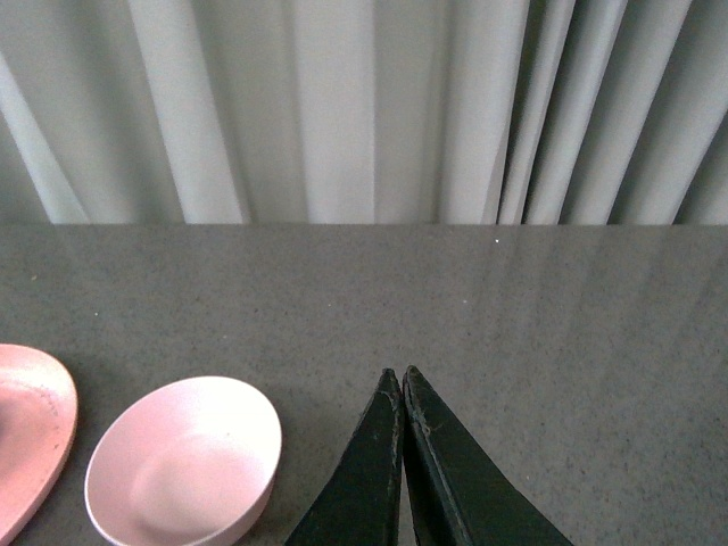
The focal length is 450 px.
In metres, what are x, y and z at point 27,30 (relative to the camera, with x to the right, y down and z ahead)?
(-0.360, -0.266, 0.481)

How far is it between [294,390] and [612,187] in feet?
1.564

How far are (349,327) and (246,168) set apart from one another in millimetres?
292

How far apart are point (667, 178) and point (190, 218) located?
63.8 cm

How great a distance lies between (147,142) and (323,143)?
0.241 m

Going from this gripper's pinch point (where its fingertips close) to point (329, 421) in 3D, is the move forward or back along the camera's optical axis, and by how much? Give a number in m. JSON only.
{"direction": "forward", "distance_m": 0.260}

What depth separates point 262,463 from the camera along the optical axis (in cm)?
32.4

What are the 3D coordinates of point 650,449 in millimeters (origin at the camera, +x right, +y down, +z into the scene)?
(216, 130, 339)

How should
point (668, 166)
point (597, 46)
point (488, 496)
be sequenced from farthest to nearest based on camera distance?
point (668, 166) → point (597, 46) → point (488, 496)

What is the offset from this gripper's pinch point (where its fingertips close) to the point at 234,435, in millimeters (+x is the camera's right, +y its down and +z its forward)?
(-108, 98, 248)

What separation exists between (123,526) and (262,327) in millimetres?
213

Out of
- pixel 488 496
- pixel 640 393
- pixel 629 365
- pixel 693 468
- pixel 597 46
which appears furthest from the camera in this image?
pixel 597 46

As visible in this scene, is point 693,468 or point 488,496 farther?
point 693,468

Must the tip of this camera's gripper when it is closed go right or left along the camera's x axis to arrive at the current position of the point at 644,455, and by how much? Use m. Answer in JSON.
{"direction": "right", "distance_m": 0.202}

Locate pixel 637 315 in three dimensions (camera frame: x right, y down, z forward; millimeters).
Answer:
(286, 39, 470)

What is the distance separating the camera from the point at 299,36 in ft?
1.628

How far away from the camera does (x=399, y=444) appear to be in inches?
3.04

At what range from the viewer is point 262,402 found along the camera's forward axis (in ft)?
1.069

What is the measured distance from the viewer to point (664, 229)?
2.044 feet

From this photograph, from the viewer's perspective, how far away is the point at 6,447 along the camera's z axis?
33.7 cm

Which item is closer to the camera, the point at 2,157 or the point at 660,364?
the point at 660,364

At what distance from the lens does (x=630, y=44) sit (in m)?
0.473

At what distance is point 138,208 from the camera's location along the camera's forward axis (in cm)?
64.5

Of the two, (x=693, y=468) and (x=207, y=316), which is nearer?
(x=693, y=468)

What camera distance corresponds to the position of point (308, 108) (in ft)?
1.791

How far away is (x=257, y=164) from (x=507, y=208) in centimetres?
34.4

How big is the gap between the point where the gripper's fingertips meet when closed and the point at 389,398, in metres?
0.014
